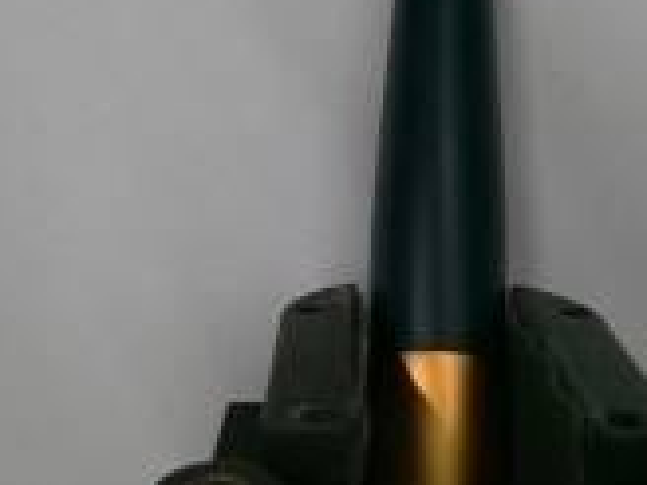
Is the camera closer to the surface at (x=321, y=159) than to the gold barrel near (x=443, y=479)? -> No
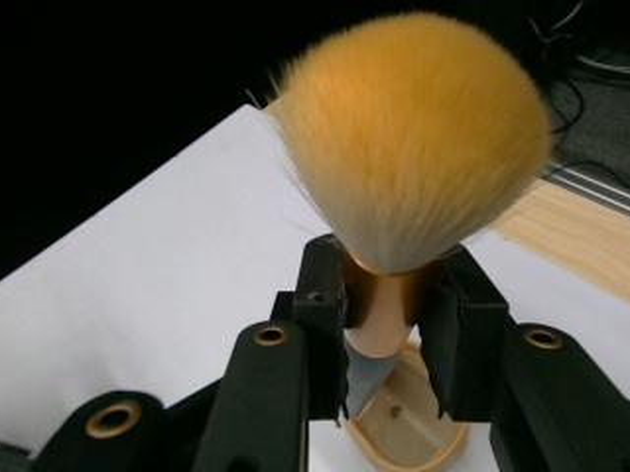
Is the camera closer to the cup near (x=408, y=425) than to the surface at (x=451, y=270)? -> No
